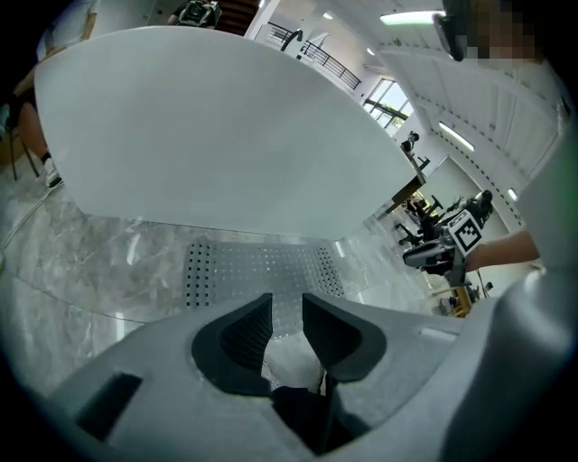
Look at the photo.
<question>Estimate the distance that separates the mat at x=261, y=272 and the white bathtub at x=225, y=127.
(1) 23.2 centimetres
(2) 47.1 centimetres</question>
<answer>(2) 47.1 centimetres</answer>
<question>Now find how far the surface at x=256, y=216 is from the surface at x=321, y=130.
(1) 35.5 centimetres
(2) 24.5 centimetres
(3) 51.6 centimetres</question>
<answer>(1) 35.5 centimetres</answer>
<question>Estimate the distance between the camera and the surface at x=312, y=143.
(1) 31.2 centimetres
(2) 61.5 centimetres</question>
<answer>(1) 31.2 centimetres</answer>
<question>Guess how far the mat at x=261, y=272 is from the lens.
(1) 13.5 centimetres
(2) 50.9 centimetres
(3) 26.2 centimetres</question>
<answer>(2) 50.9 centimetres</answer>
<question>Which is at a greater distance from the camera, the white bathtub at x=225, y=127 or the surface at x=219, y=222?
(1) the white bathtub at x=225, y=127
(2) the surface at x=219, y=222</question>
<answer>(2) the surface at x=219, y=222</answer>
<question>Based on this photo, what's the distance between the surface at x=219, y=222 and the surface at x=183, y=180?
(1) 4.8 centimetres
(2) 21.2 centimetres
(3) 10.0 centimetres</question>
<answer>(2) 21.2 centimetres</answer>
<question>Quick one: depth of the surface at x=220, y=289?
(1) 72.9 centimetres
(2) 131.6 centimetres
(3) 40.4 centimetres</question>
<answer>(3) 40.4 centimetres</answer>
